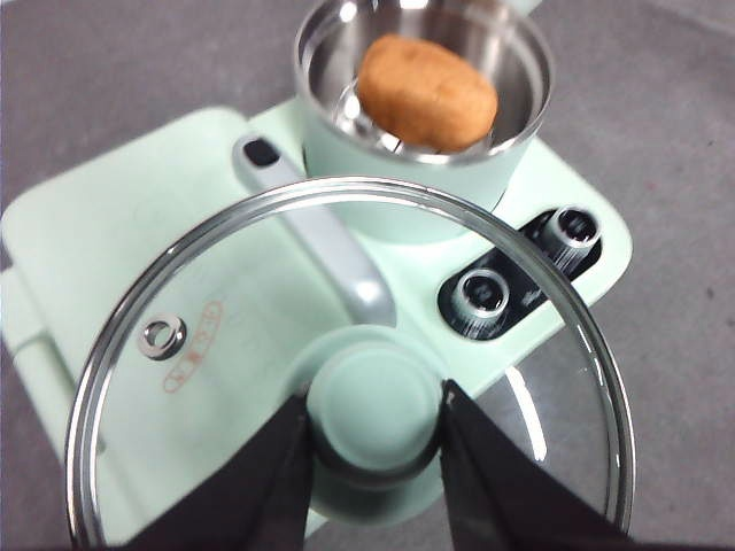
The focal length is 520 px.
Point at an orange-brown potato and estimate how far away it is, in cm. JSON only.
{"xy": [427, 93], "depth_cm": 31.3}
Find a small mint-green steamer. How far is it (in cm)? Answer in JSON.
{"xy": [419, 172], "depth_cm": 28.7}
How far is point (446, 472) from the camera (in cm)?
10.7
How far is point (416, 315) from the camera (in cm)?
33.1
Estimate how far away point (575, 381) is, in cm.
37.7
